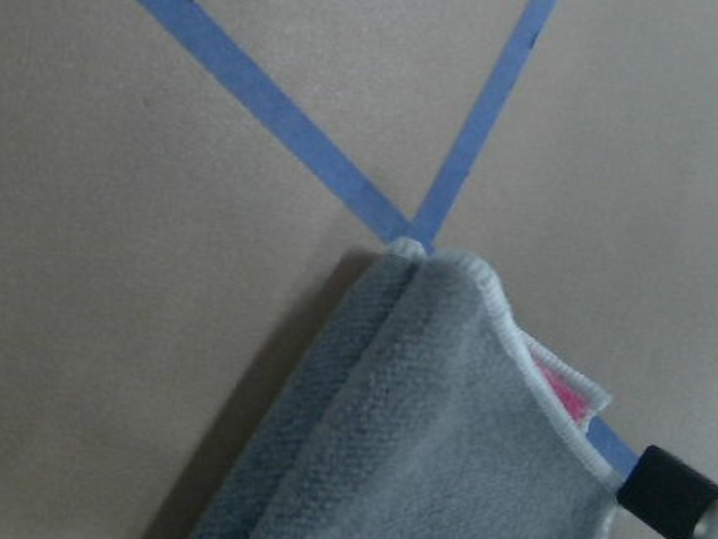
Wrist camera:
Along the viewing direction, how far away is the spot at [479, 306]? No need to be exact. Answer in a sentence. It's 197 mm away.
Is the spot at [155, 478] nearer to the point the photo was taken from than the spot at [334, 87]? yes
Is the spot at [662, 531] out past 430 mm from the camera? no
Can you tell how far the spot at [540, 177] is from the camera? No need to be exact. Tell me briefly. Somewhere near 251 mm.
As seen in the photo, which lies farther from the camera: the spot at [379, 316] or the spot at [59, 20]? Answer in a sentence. The spot at [379, 316] is deeper.
